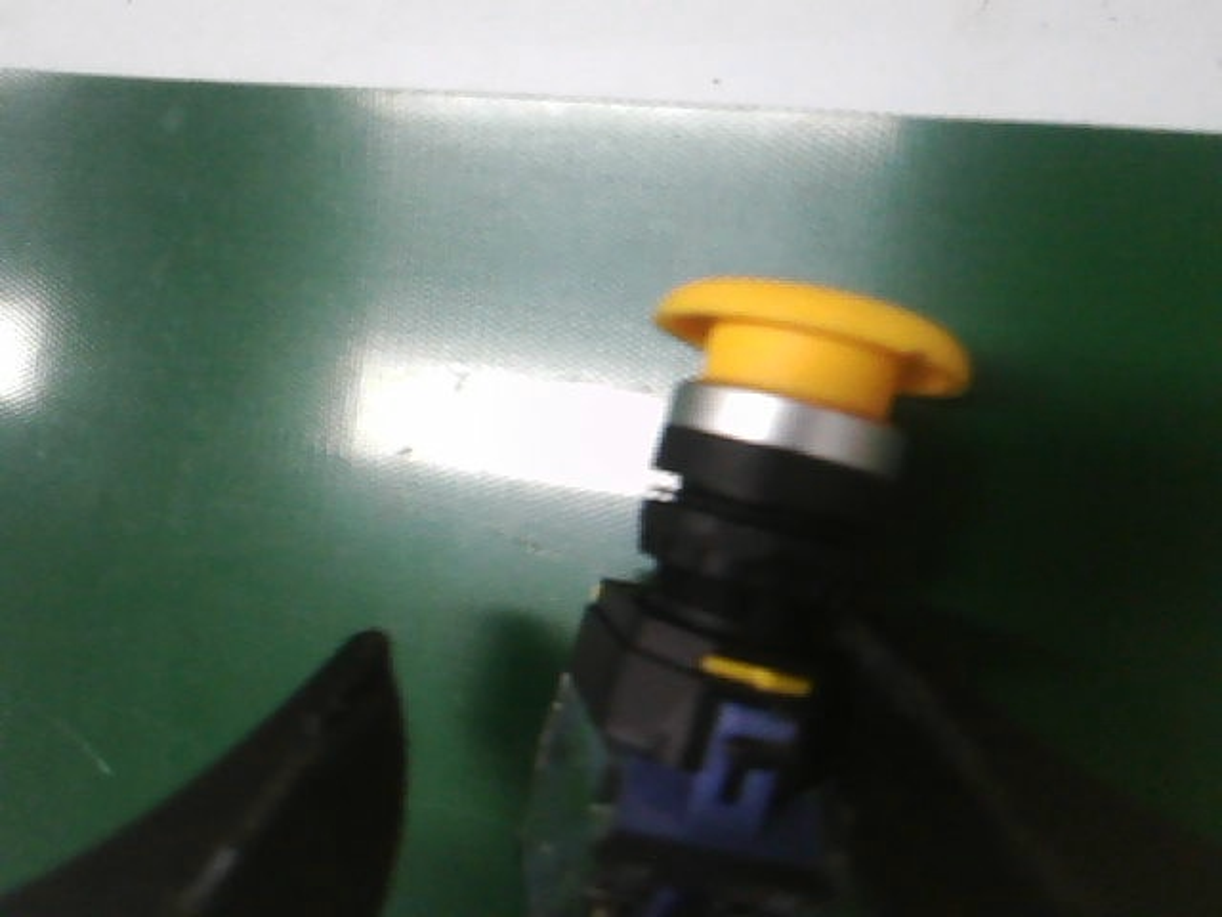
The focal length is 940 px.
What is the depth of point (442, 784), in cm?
14.6
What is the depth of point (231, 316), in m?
0.16
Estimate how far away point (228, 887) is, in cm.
6.6
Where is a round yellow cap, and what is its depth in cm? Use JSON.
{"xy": [821, 344], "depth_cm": 9.9}
